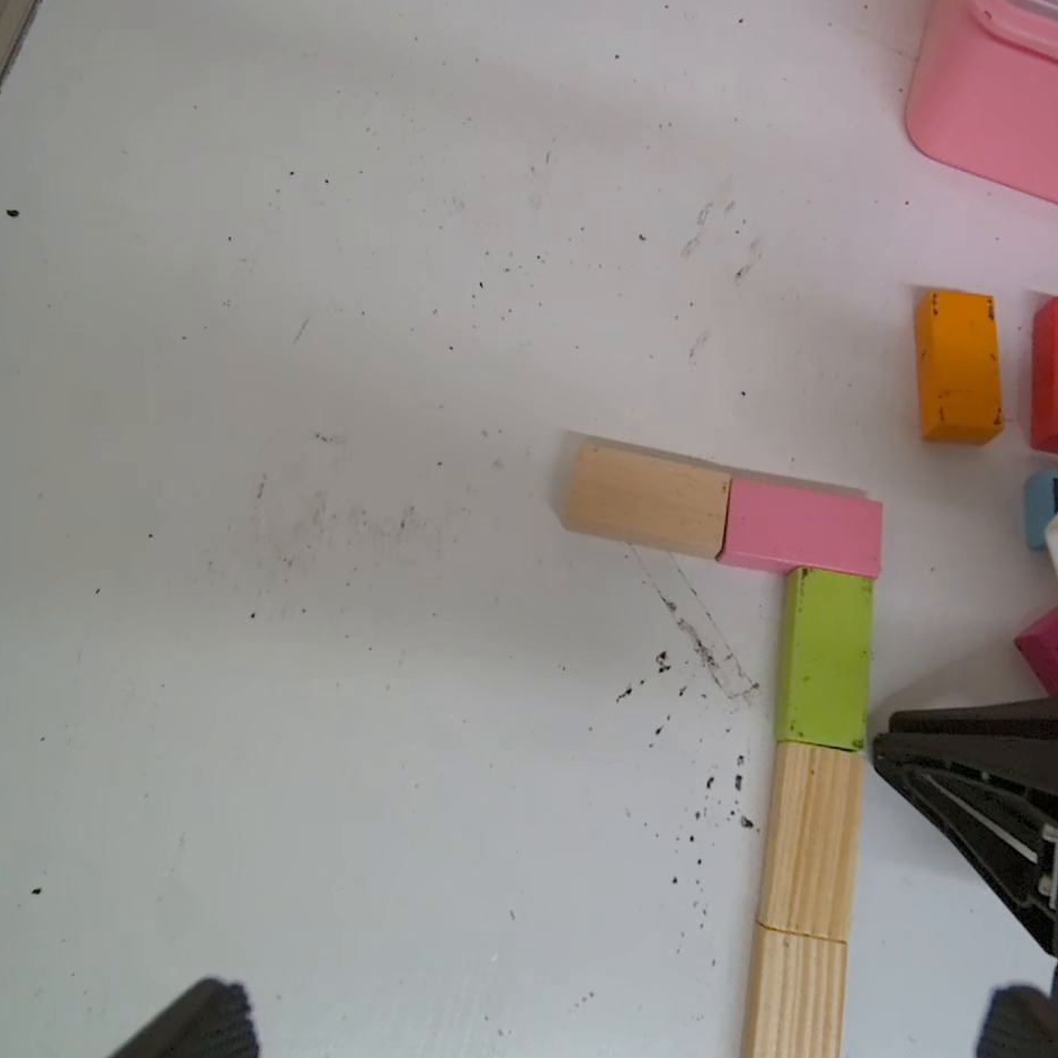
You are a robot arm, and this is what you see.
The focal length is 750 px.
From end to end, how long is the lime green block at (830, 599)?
59 mm
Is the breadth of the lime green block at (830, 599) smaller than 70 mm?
yes
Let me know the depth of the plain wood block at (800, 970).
249 mm
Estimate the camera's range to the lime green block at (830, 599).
277 mm
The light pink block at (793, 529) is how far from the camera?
281 mm
